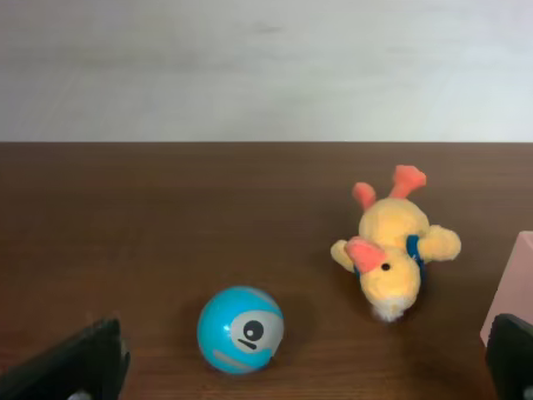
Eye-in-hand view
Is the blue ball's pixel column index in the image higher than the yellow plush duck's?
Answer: no
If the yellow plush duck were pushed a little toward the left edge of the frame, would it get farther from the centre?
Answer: no
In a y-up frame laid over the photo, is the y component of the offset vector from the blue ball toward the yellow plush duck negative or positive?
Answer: positive
